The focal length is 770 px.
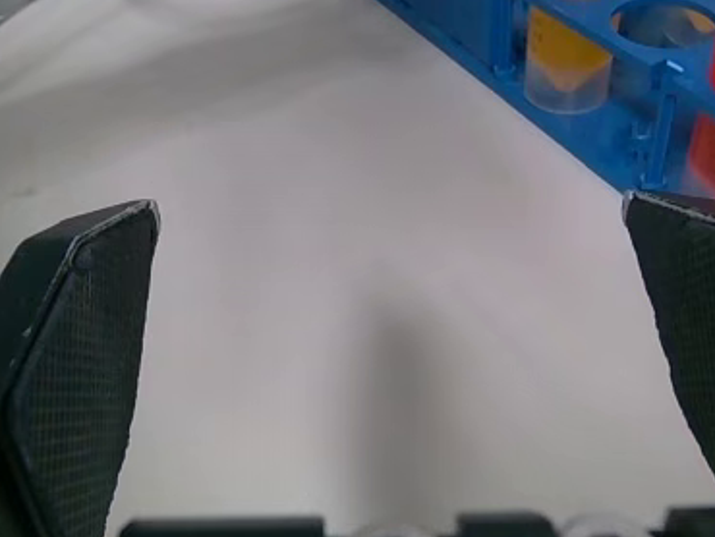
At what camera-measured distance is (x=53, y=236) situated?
0.263 feet

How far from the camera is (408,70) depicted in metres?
0.27

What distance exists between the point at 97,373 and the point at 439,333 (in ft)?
0.38

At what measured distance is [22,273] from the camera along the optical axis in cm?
7.3

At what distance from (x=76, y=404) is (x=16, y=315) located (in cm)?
1.1

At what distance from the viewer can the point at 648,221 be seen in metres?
0.10

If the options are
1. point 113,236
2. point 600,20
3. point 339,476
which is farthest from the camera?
point 600,20

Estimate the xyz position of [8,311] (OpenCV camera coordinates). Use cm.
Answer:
(-3.2, 0.4, 6.9)

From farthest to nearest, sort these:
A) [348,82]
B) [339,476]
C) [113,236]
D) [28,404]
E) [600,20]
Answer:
[348,82] > [600,20] > [339,476] > [113,236] > [28,404]

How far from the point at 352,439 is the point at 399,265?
5.3 centimetres

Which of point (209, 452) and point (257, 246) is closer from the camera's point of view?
point (209, 452)

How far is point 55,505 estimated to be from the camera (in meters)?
0.07

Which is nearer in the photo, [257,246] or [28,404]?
[28,404]

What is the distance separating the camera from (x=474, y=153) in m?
0.23

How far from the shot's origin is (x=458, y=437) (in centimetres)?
16.7

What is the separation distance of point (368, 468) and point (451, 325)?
4.2 centimetres

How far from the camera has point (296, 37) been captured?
29.1cm

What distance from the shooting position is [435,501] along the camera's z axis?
158 mm

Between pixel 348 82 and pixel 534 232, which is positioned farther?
pixel 348 82

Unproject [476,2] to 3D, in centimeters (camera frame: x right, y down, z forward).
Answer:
(3.9, -8.7, 24.5)

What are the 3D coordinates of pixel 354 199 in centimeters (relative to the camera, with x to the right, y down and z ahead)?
(-0.1, -2.0, 22.3)

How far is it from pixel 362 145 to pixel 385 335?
0.08 meters
